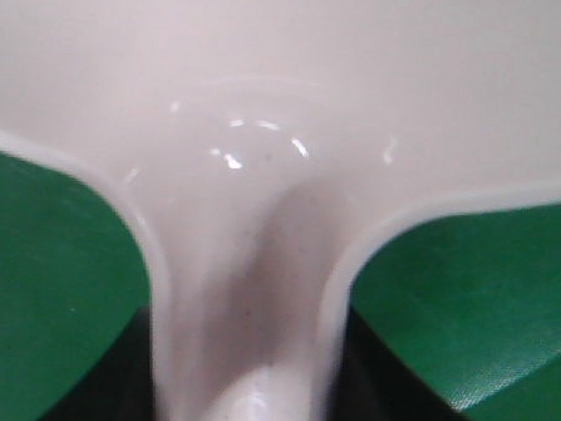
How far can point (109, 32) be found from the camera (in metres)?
0.11

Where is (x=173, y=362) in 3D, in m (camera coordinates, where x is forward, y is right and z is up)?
(0.115, -0.020, -0.028)

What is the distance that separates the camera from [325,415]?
0.263 feet

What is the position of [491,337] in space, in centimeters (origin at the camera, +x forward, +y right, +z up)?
(19.3, 6.3, -3.8)

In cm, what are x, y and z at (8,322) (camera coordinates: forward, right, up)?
(20.1, -9.0, -3.7)

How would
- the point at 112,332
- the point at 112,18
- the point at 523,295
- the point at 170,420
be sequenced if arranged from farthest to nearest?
the point at 112,332
the point at 523,295
the point at 112,18
the point at 170,420

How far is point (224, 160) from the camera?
11.3cm

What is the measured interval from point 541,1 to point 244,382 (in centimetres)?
8.6

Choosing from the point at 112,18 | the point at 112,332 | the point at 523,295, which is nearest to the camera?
the point at 112,18

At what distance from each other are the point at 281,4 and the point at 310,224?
1.62 inches

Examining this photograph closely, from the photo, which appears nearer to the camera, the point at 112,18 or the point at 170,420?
the point at 170,420

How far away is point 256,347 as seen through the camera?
10.5 centimetres

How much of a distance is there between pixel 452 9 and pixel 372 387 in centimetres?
6.8

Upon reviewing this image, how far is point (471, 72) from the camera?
0.379 ft

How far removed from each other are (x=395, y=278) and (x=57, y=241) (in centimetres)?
9.6

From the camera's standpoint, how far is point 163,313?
105 mm

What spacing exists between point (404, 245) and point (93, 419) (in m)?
0.10

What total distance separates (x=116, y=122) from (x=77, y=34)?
17 millimetres

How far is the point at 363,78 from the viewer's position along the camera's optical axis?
116 millimetres

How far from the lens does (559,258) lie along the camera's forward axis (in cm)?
16.8

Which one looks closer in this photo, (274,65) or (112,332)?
(274,65)

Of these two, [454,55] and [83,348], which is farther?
[83,348]

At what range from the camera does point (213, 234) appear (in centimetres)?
11.1
